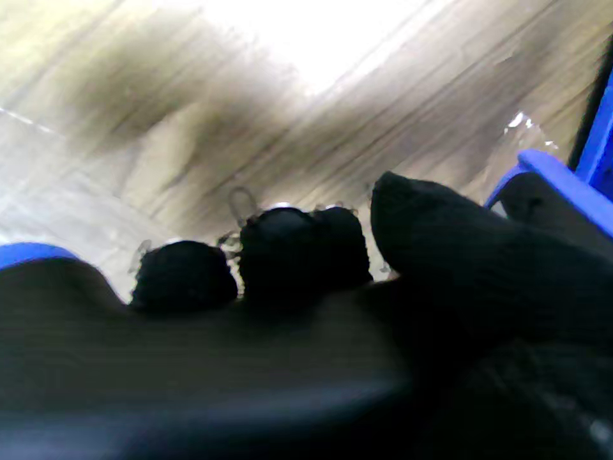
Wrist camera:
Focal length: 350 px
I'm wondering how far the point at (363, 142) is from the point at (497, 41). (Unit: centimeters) I get 6.5 centimeters.
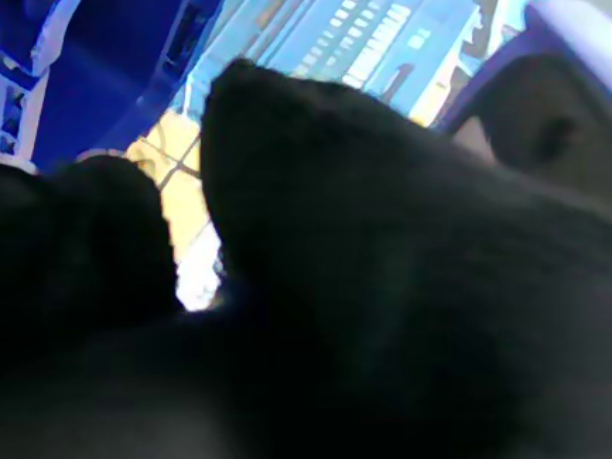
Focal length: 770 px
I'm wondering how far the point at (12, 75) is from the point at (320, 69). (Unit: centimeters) I get 37.0 centimeters.
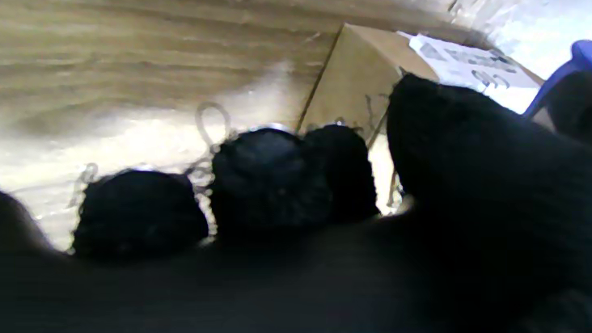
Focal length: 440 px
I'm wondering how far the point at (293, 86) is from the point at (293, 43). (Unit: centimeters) I get 1.7 centimeters.
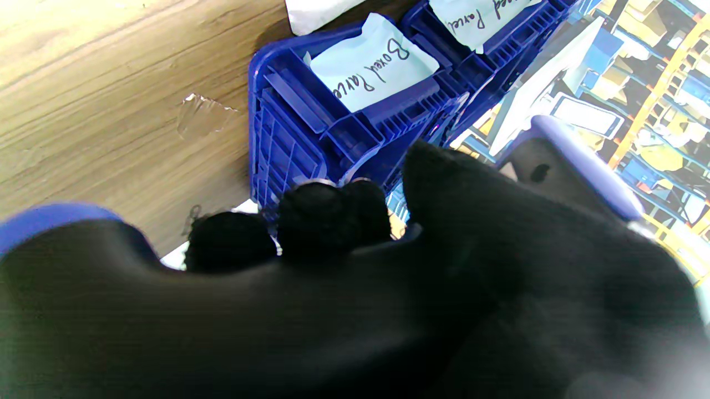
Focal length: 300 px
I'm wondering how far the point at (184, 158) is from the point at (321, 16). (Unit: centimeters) I get 20.6 centimeters.
